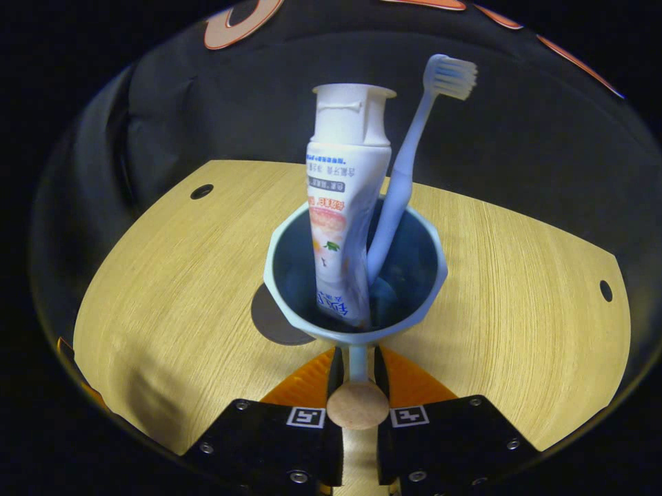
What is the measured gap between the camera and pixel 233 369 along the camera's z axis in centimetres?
14.8

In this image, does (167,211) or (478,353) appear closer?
(478,353)

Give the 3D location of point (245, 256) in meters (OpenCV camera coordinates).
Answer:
(-0.094, 0.010, 0.231)

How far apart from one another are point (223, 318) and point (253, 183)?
0.248m

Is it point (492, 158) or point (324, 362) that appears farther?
point (492, 158)

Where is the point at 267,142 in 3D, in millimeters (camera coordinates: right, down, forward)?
(-118, -213, 346)

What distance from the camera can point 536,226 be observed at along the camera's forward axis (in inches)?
8.99

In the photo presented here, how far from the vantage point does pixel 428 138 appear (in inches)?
9.34

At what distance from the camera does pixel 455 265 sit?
20.3 cm

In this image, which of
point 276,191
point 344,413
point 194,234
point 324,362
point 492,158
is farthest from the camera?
point 276,191

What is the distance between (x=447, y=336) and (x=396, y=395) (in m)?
0.109

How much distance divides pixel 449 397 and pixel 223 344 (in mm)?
180

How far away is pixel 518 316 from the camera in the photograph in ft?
0.496

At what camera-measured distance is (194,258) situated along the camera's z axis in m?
0.236

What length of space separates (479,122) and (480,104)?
29mm

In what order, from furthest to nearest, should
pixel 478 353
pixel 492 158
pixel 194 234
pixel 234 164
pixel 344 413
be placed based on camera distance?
pixel 234 164, pixel 194 234, pixel 492 158, pixel 478 353, pixel 344 413

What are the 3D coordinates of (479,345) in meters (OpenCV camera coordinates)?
(0.126, 0.096, 0.142)

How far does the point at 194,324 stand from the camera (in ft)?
0.586

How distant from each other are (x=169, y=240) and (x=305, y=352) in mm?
265

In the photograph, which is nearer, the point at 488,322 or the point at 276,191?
the point at 488,322

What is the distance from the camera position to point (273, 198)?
299 mm

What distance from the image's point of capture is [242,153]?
15.34 inches

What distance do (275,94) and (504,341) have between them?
44.9 centimetres
